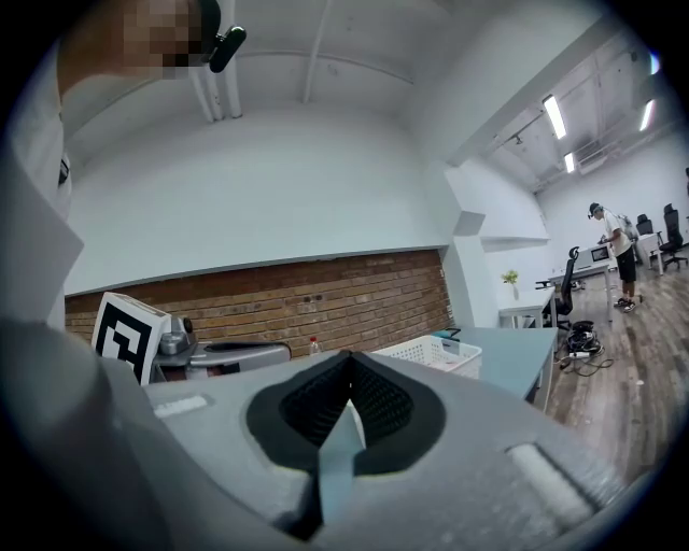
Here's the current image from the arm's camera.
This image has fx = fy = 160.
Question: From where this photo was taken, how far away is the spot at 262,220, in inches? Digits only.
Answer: 32.9

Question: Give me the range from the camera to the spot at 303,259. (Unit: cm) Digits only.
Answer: 89.8

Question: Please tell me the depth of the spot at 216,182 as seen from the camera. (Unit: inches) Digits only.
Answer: 31.3

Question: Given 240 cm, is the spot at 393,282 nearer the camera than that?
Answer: Yes.

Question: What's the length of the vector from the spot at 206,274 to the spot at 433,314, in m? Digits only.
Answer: 1.604

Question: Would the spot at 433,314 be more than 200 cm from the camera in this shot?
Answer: No.

